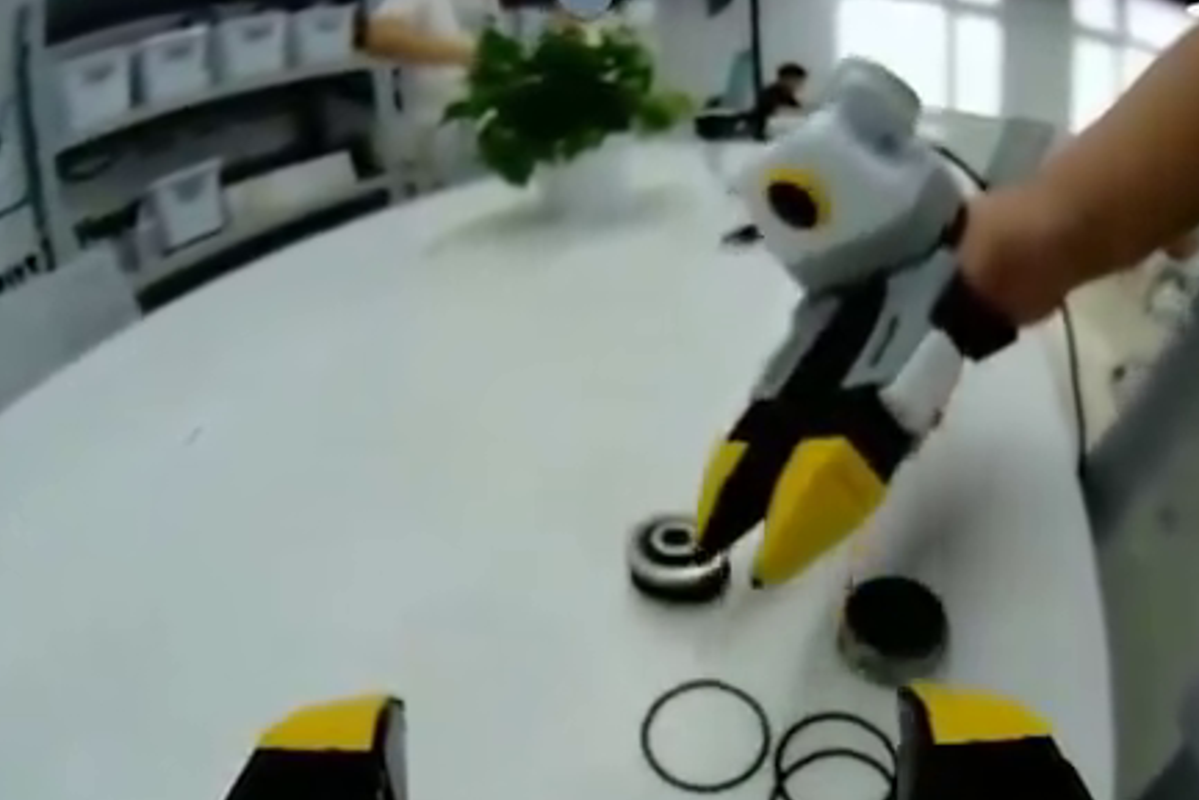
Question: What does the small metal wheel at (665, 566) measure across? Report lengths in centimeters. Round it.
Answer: 4cm

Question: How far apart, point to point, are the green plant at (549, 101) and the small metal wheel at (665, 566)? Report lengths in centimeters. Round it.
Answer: 71cm

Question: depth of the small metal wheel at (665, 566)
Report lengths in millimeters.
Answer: 227mm

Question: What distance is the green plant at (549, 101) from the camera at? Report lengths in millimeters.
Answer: 708mm

